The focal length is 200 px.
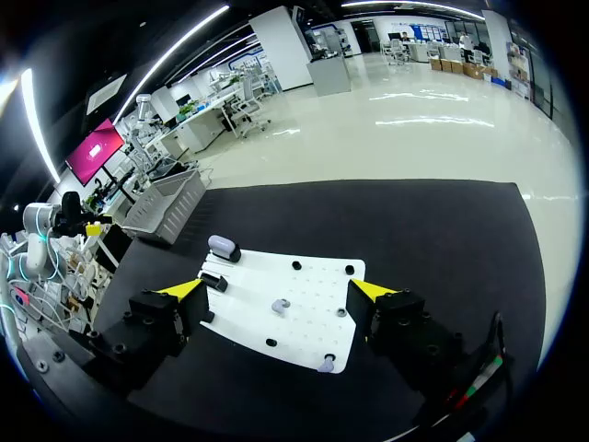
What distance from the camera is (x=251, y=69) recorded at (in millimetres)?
4027

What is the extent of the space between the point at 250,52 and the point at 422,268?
6.963 metres

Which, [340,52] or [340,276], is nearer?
[340,276]

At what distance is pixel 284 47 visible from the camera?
11.699 ft

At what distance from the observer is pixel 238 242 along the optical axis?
377 mm

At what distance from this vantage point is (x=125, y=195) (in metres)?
1.342

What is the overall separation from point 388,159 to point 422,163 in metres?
0.315

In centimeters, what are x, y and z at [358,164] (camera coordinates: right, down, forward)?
(65.8, -44.5, 158.5)

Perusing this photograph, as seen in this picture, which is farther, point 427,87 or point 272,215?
point 427,87

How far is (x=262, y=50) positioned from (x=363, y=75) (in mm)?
3301

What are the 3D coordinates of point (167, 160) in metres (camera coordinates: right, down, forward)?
(-1.688, -0.796, 2.415)

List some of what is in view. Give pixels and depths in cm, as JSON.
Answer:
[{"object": "case", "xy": [224, 248], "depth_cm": 30.8}]

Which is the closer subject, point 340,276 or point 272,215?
point 340,276

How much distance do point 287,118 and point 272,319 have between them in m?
3.292

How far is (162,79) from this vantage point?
4215mm

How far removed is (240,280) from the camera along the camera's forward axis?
31.0cm

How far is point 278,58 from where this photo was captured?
3841mm

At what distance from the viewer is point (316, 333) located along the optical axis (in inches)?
8.36
